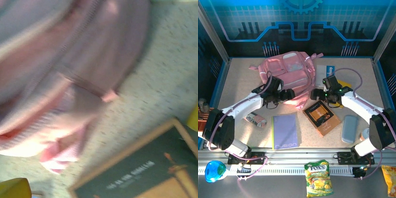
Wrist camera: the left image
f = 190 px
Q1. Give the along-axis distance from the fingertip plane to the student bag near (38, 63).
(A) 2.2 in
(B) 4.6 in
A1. (B)

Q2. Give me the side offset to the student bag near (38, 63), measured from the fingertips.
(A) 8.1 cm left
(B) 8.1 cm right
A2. (A)

